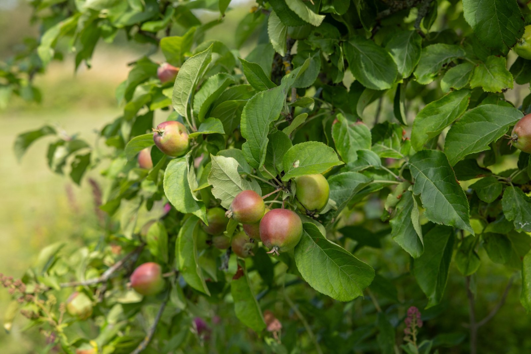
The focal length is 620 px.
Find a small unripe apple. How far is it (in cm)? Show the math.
Location: (281, 230)
Edges: (270, 252), (289, 210)
Size in pixels = √((289 − 270)² + (252 − 210)²) = 46 px
True size ≈ 4.1 cm
Depth = focal length × true size / size in pixels = 620 × 4.1 / 46 = 55.3 cm
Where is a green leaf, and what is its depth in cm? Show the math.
Location: (260, 122)
Edges: (249, 164), (272, 88)
Size in pixels = √((272 − 249)² + (164 − 88)²) = 79 px
True size ≈ 7.4 cm
Depth = focal length × true size / size in pixels = 620 × 7.4 / 79 = 58.1 cm
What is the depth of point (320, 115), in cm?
76.0
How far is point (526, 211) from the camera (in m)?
0.607
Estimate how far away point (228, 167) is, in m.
0.589
